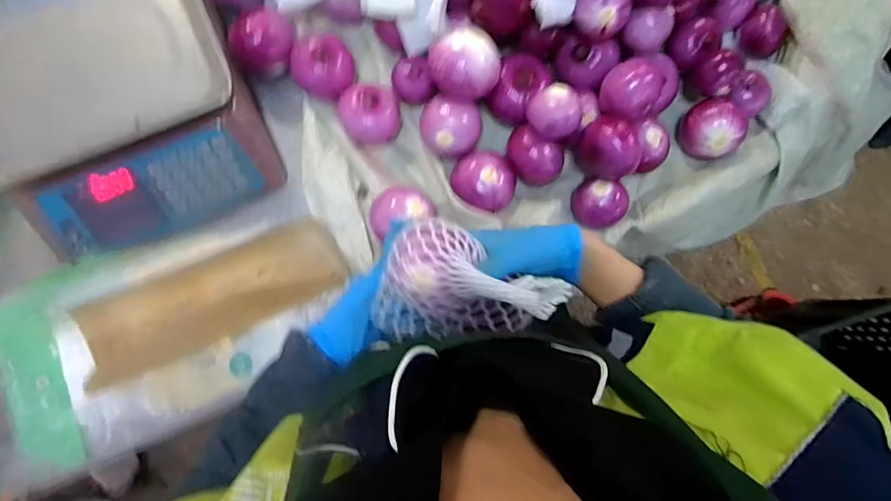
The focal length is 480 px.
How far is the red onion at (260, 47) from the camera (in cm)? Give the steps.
Opposite edges: (262, 7), (263, 78)
Actual span ≈ 9.9 cm
Span in pixels = √((263 - 262)² + (78 - 7)²) = 71 px
Distance = focal length · actual span / span in pixels = 480 · 9.9 / 71 = 66.9 cm
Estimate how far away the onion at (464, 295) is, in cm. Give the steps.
Opposite edges: (372, 305), (575, 287)
Actual span ≈ 17.9 cm
Span in pixels = √((575 - 372)² + (305 - 287)²) = 204 px
Distance = focal length · actual span / span in pixels = 480 · 17.9 / 204 = 42.1 cm
